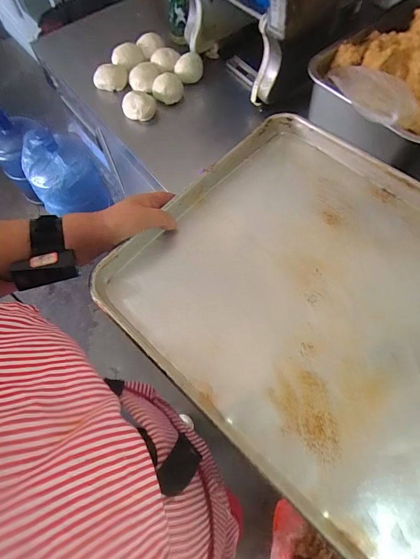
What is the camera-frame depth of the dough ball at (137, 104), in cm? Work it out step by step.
Opposite edges: (121, 106), (157, 106)
Real span parallel to the image plane ~ 7.9 cm
Span in pixels = 157 - 121 = 36 px
Focal length ~ 330 px
Depth = focal length * real span / span in pixels = 330 * 7.9 / 36 = 72.4 cm
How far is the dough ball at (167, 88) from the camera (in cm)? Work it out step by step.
Opposite edges: (167, 72), (167, 105)
Real span parallel to the image plane ~ 7.7 cm
Span in pixels = 105 - 72 = 33 px
Depth = focal length * real span / span in pixels = 330 * 7.7 / 33 = 77.0 cm
